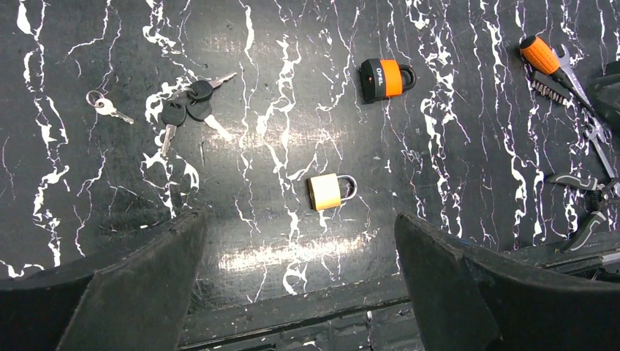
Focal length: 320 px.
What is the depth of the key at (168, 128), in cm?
31.4
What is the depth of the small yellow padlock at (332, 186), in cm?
33.9
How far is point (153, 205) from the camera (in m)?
0.300
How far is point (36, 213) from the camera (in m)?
0.271
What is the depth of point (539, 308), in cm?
5.9
